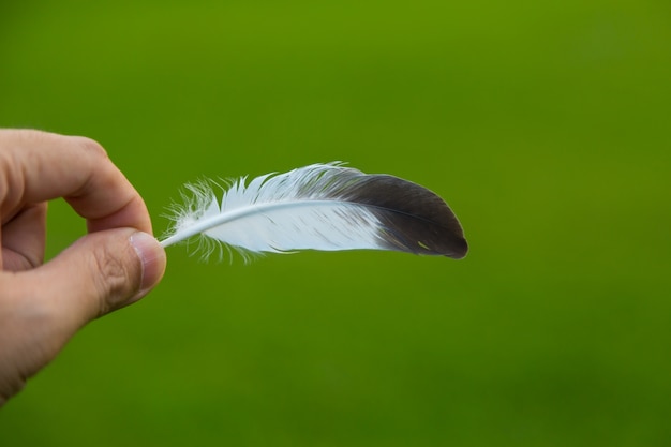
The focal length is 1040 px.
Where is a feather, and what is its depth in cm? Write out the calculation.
Location: (319, 214)
Opposite edges: (172, 210), (457, 219)
Size in the image = √((457 − 172)² + (219 − 210)²) = 285 px
Physical size ≈ 9.3 cm
Distance from the camera = focal length × physical size / size in the image = 1040 × 9.3 / 285 = 33.9 cm
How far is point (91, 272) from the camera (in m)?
0.281
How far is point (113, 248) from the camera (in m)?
0.290
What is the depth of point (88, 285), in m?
0.279
